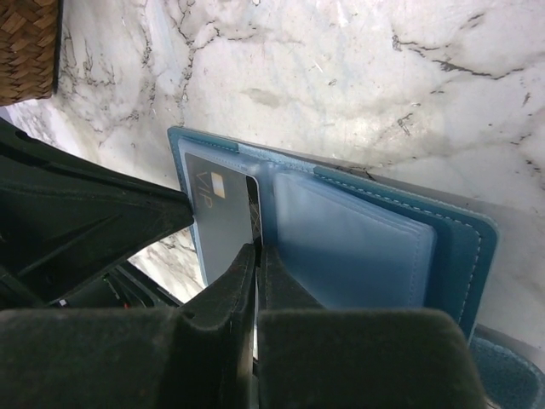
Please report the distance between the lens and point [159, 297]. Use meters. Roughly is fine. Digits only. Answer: 0.36
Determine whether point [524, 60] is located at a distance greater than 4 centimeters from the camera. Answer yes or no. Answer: Yes.
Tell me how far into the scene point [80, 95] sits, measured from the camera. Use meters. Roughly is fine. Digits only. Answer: 0.26
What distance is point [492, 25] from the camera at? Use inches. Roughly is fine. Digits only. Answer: 3
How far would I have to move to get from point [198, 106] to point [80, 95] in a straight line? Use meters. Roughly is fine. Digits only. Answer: 0.16
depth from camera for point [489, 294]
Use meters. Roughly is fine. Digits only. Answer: 0.09
